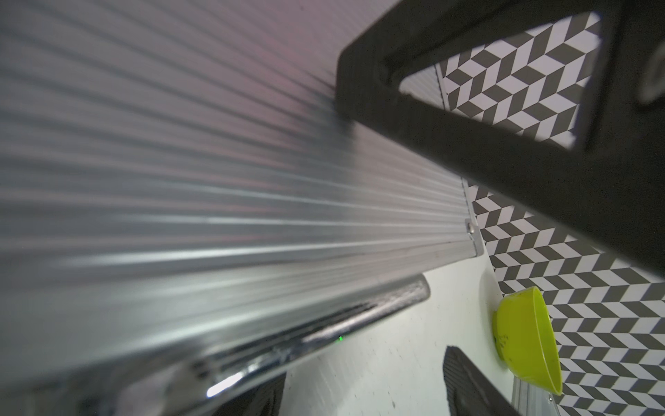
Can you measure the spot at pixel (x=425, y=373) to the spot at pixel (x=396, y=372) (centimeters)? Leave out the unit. 4.1
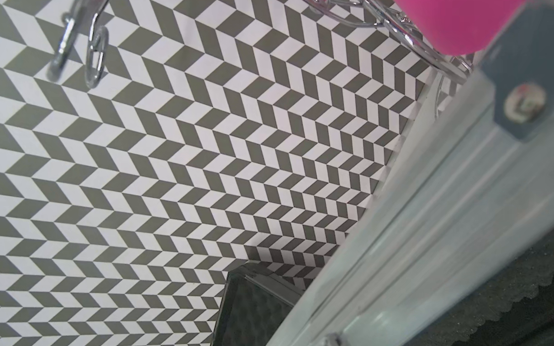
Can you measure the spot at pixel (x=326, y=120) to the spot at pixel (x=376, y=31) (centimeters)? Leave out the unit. 12.1
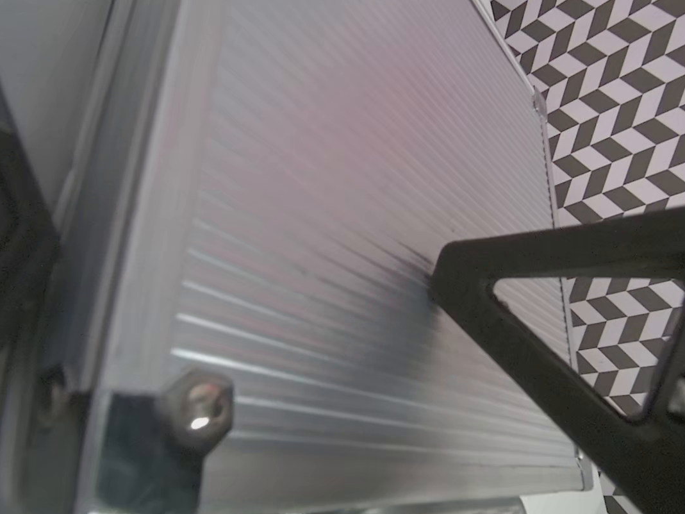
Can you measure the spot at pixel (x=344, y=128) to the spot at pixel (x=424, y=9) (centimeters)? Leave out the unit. 8.2
